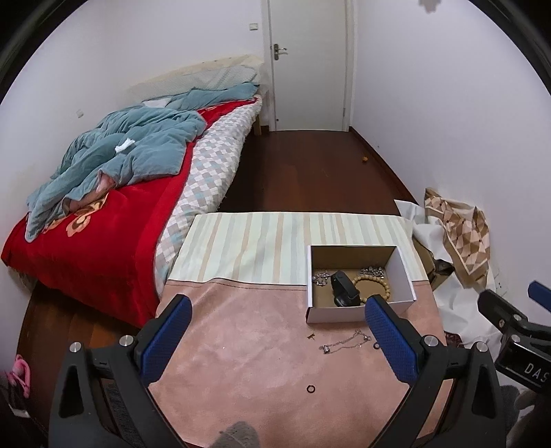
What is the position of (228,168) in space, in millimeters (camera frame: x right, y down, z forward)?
(-182, -245, 754)

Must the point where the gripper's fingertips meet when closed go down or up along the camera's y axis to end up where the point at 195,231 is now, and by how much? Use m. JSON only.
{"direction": "up", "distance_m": 0.041}

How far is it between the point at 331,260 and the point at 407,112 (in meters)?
1.315

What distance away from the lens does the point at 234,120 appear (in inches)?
44.10

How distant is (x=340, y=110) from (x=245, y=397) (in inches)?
100.17

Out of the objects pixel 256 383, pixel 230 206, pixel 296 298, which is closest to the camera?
pixel 256 383

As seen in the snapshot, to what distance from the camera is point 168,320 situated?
0.081 m

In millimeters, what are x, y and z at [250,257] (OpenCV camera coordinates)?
(-54, 48, 432)

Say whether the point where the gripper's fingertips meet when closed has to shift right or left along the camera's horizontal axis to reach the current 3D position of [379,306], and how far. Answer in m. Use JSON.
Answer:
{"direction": "right", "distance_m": 0.052}

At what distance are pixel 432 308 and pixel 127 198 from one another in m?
0.865

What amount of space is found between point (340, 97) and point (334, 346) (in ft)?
7.918

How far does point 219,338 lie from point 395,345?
1.046 ft

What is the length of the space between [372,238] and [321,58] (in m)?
2.156

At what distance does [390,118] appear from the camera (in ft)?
4.203

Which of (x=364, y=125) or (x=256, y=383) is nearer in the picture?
(x=256, y=383)

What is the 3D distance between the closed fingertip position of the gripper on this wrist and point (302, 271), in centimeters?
29.1

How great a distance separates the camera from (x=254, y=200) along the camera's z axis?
1322 mm

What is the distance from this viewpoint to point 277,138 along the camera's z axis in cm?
207.2

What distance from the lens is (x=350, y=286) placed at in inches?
12.93

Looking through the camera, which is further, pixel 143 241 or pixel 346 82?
pixel 346 82

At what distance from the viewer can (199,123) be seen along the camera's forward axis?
84.7cm

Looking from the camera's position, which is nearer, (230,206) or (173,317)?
(173,317)

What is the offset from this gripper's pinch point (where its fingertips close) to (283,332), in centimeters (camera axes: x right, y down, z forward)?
(1.1, 13.1, 20.0)

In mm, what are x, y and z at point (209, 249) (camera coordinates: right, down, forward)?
(-154, 35, 464)

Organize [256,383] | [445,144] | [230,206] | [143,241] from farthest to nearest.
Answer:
[230,206]
[445,144]
[143,241]
[256,383]

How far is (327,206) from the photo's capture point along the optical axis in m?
1.256

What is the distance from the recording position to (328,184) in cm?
142.2
